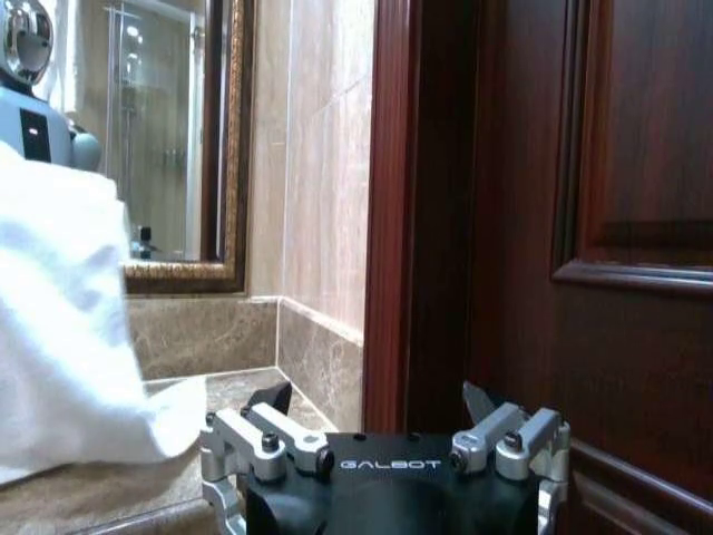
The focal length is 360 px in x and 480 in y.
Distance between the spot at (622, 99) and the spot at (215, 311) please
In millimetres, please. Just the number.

695

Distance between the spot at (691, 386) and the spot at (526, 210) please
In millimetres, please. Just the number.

192

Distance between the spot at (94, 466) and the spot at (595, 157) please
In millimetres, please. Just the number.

610

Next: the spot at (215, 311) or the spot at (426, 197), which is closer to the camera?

spot at (426, 197)

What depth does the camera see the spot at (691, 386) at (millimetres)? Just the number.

293

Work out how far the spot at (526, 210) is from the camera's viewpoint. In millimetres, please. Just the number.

417

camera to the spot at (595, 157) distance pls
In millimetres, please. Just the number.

358

